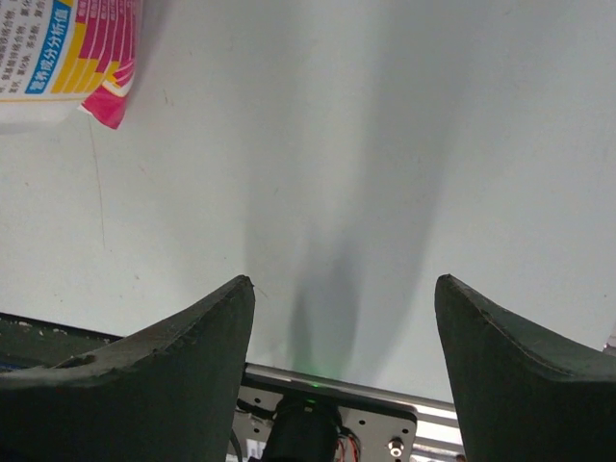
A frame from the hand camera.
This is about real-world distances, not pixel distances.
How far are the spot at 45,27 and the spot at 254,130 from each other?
about 0.140 m

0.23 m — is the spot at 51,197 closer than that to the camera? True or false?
false

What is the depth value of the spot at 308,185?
about 0.315 m

